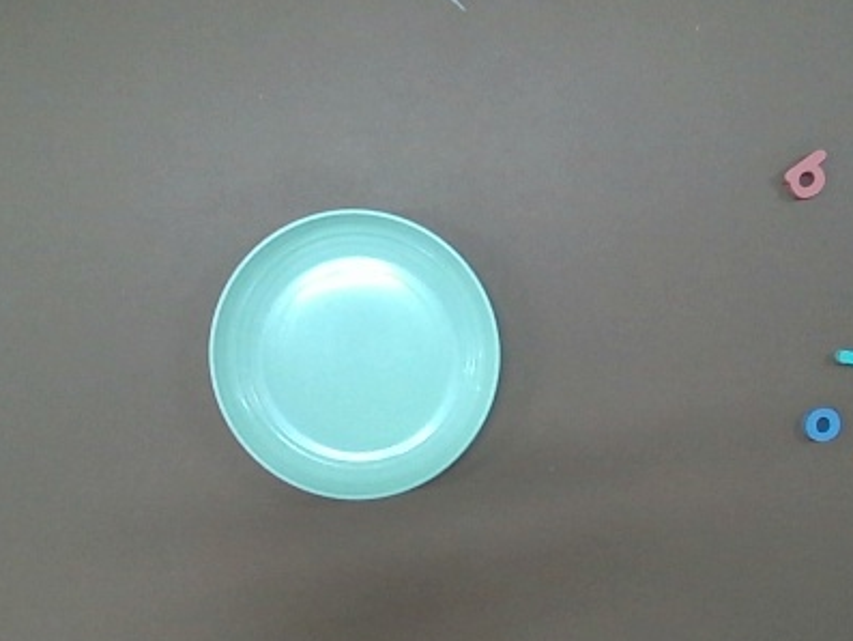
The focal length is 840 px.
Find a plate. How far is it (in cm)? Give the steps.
Position in the image: (355, 347)
Endpoints: (252, 252), (458, 457)
Size in the image = √((458 - 252)² + (457 - 252)²) = 291 px
Real size ≈ 19.7 cm
Depth = focal length × real size / size in the image = 840 × 19.7 / 291 = 56.9 cm
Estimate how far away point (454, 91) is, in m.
0.569
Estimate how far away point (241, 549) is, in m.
0.607
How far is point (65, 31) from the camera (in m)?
0.559
